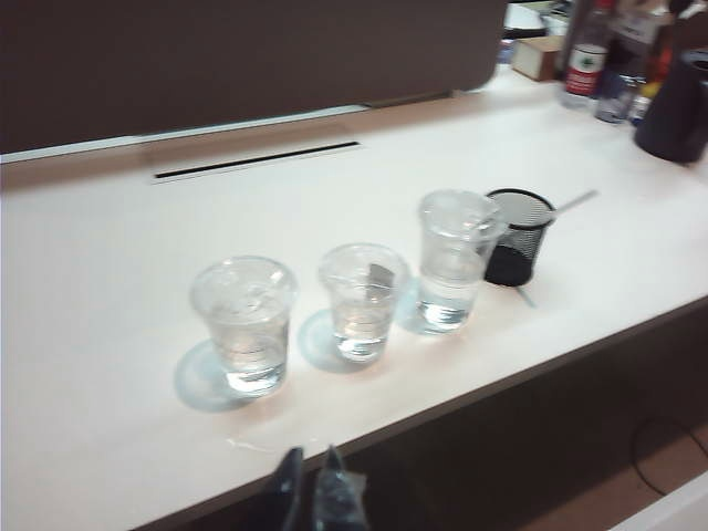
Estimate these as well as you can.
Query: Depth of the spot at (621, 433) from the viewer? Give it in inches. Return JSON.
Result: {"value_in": 53.3}
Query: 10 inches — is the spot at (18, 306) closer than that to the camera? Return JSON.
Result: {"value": false}
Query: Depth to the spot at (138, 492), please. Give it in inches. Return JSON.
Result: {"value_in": 17.3}
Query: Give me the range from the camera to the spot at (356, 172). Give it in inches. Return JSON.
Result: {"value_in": 35.2}
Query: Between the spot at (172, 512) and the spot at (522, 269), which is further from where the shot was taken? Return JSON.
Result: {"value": "spot at (522, 269)"}
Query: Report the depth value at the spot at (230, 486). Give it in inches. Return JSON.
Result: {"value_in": 17.6}
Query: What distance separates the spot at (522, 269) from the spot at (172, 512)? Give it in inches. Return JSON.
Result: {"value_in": 19.2}
